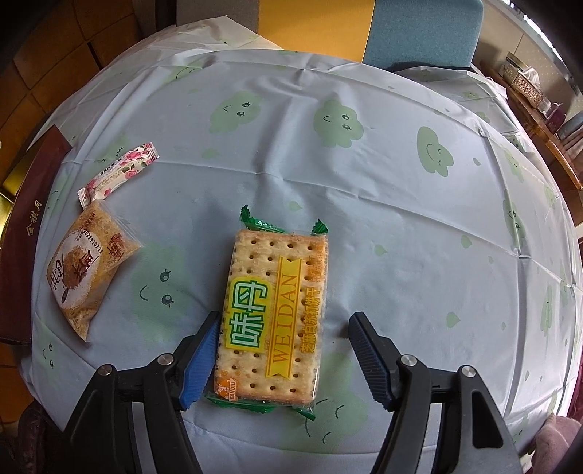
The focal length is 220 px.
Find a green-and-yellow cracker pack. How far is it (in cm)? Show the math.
Pixel: (277, 314)
Edge pixels: (224, 302), (323, 315)
Span in the image = sqrt((323 - 224)^2 + (315 - 302)^2) = 100 px
Actual span ≈ 4.6 cm
Distance from the camera = focal length * actual span / span in the image = 220 * 4.6 / 100 = 10.1 cm
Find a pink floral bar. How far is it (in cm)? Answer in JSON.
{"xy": [117, 175], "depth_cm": 13.0}
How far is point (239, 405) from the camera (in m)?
0.09
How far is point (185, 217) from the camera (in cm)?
13.3
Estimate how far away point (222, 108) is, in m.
0.17
